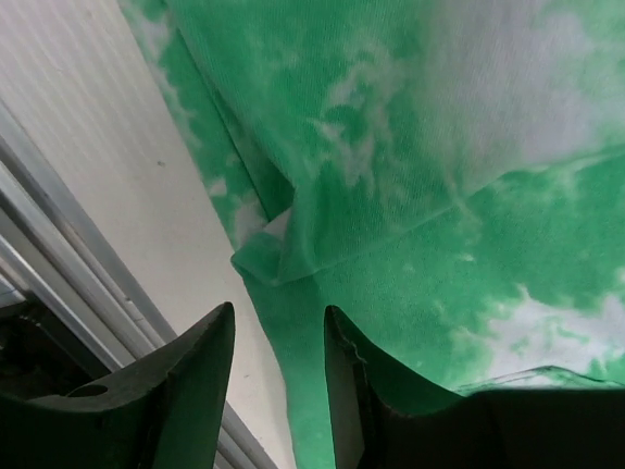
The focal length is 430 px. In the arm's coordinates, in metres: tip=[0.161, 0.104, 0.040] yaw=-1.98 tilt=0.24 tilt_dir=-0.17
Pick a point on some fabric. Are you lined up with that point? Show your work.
Fabric: at (422, 165)
Where the gripper would land: (281, 292)
Error right in the image ≈ 0.043 m
Error up in the image ≈ 0.051 m
Image right, in the arm's axes = (cos(yaw), sin(yaw)) = (cos(-1.98), sin(-1.98)) = (-0.398, -0.917)
Image up, in the arm's axes = (-sin(yaw), cos(yaw)) = (0.917, -0.398)
Move = error right × image right + error up × image up = 0.043 × (-0.398, -0.917) + 0.051 × (0.917, -0.398) = (0.030, -0.060) m
Target = tip + move = (0.161, 0.104) + (0.030, -0.060) = (0.191, 0.044) m
Length of the move = √(0.030² + (-0.060)²) = 0.067 m
Lined up (within 0.02 m)? 0.067 ≥ 0.02, so no
